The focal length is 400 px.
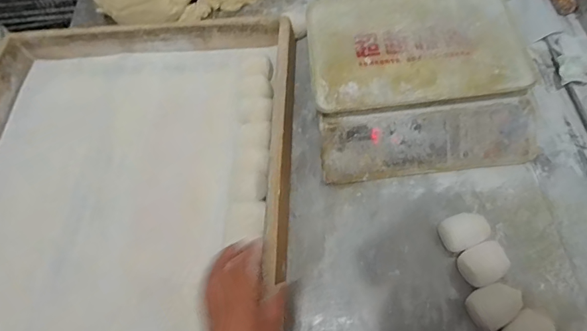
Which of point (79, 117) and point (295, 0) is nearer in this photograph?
point (79, 117)

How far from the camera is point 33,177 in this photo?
0.71m

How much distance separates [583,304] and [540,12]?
1.822 feet

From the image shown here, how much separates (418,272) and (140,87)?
592 mm

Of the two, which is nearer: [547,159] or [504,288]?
[504,288]

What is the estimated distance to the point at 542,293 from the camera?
0.52 m

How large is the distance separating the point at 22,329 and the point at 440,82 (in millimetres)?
695

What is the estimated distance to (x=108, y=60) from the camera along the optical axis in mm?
807

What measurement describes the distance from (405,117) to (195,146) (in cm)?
34.3

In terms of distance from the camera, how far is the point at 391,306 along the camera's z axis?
21.33 inches

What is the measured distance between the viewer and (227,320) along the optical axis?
0.42 meters

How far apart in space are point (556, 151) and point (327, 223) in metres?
0.39

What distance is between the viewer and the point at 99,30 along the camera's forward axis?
0.79m

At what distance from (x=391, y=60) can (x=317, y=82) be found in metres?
0.12

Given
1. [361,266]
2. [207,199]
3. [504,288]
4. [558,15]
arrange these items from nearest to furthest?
[504,288]
[361,266]
[207,199]
[558,15]

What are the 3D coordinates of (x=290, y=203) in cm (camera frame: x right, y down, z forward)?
(-0.2, 6.0, 63.5)

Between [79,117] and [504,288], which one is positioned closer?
[504,288]

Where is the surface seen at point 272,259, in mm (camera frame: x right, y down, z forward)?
(-25, 119, 516)

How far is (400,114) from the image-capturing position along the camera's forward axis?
1.912 ft

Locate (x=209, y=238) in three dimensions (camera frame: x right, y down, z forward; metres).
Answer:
(-0.123, 0.109, 0.613)

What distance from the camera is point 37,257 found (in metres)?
0.65

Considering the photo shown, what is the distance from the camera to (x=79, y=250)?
643 millimetres

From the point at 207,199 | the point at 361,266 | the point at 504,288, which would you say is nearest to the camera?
the point at 504,288
